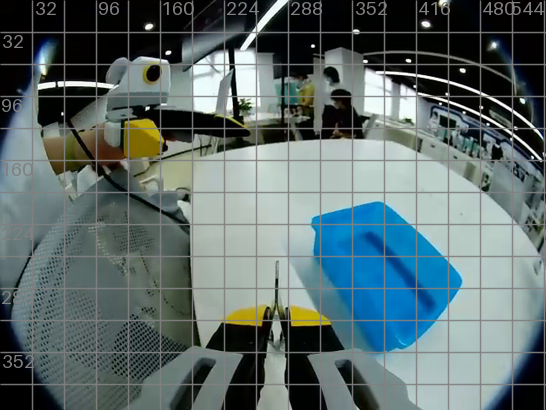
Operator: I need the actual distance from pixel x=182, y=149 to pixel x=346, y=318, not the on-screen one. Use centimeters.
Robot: Approximately 451.3cm
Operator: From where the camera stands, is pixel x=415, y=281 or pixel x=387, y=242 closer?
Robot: Pixel x=415, y=281
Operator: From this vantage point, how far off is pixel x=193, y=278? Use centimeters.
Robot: Approximately 20.4cm
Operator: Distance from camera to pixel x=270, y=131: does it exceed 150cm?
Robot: Yep
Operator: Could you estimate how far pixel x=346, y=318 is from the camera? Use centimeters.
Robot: Approximately 15.6cm
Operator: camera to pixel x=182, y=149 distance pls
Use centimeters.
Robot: Approximately 363.5cm
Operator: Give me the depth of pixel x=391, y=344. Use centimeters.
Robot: Approximately 9.7cm
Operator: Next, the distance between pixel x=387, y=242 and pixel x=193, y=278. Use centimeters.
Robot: Approximately 26.8cm
